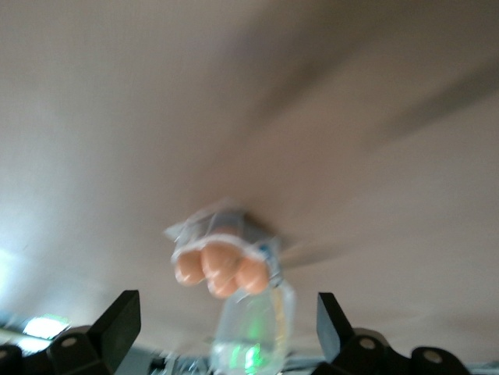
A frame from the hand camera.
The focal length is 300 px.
The physical width of the orange-brown egg at (x=221, y=257) comes out to 0.04 m.
The z-distance from the camera to the orange-brown egg at (x=221, y=257) is 0.31 m.
